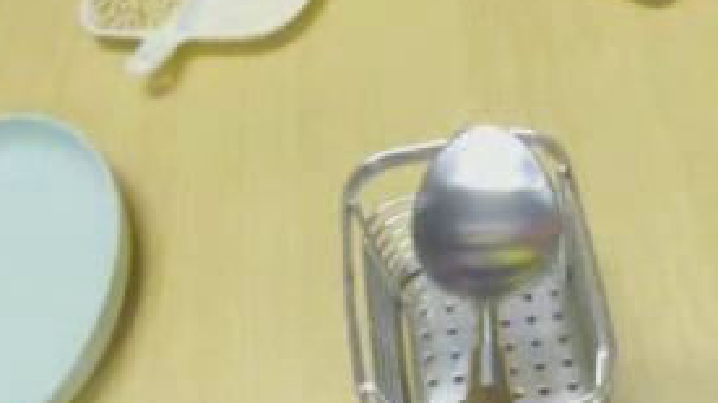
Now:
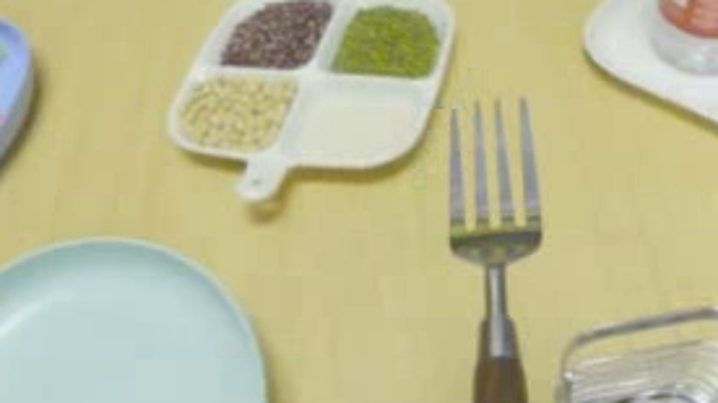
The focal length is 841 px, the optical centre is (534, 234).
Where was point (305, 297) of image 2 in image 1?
[184, 161]
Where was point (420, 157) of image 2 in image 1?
[308, 26]
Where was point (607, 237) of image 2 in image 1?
[491, 97]
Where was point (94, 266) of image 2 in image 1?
out of view
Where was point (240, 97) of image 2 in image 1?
out of view
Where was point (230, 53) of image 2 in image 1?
out of view
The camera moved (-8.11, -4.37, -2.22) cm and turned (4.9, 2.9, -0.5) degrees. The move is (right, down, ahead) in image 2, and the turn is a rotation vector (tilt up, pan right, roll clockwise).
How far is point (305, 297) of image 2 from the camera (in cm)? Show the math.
Match in image 1: (184, 161)
Lens distortion: too large to triangulate
Depth ≈ 40.9 cm
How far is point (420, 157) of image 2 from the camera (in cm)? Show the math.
Match in image 1: (308, 26)
Lens distortion: too large to triangulate
Depth ≈ 46.8 cm
